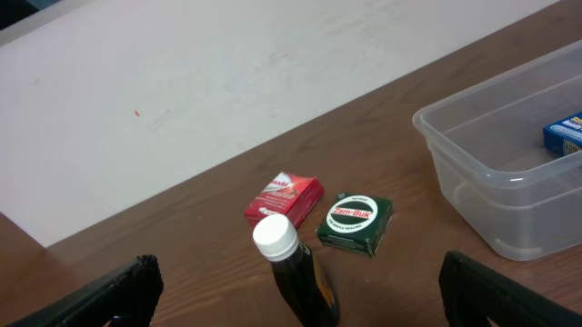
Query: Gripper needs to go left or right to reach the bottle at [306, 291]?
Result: right
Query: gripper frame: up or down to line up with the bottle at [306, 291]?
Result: down
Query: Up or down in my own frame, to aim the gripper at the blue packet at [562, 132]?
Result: down
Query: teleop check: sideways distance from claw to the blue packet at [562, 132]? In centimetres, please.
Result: right 25.9
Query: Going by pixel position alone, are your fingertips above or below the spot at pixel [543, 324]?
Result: above
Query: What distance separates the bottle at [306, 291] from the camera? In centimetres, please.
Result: 22.3
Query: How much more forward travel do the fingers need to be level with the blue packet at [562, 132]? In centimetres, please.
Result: 19.6
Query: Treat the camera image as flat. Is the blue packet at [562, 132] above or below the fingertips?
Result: above
